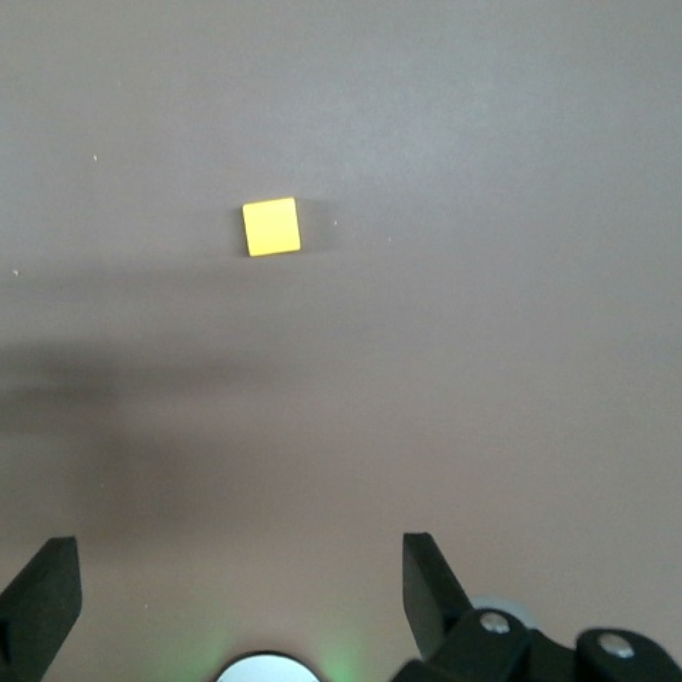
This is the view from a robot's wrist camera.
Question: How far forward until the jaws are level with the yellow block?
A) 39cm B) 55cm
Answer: A)

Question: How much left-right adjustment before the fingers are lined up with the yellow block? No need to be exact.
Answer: Right by 1cm.

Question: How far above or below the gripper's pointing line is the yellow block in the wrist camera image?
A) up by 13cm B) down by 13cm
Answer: A)

